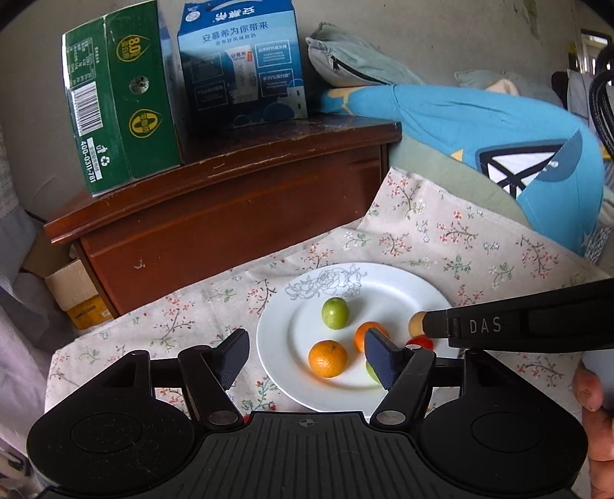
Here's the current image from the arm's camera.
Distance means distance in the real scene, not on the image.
dist the point at (452, 473) to the point at (250, 236) = 14.1 inches.
the point at (454, 108) camera depth = 11.2 inches.
the point at (448, 259) depth = 14.1 inches.
the point at (467, 368) distance from the point at (420, 163) = 14.5 inches.
the point at (467, 368) vs the point at (250, 236) nearer camera = The point at (467, 368).
the point at (448, 259) to the point at (514, 158) dist = 6.5 inches.
